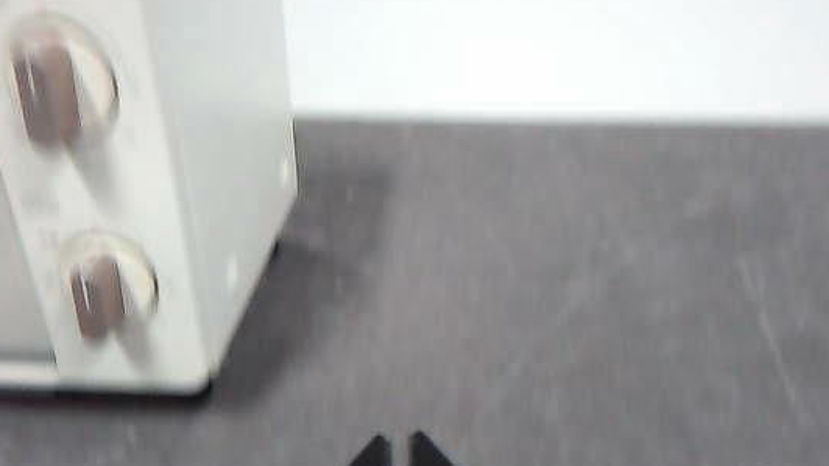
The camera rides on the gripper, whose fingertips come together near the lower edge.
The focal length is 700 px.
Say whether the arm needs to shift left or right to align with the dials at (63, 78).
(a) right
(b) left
b
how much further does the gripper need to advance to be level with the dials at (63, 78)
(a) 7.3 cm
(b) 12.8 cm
b
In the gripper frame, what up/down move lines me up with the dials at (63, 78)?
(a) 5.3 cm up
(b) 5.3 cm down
a
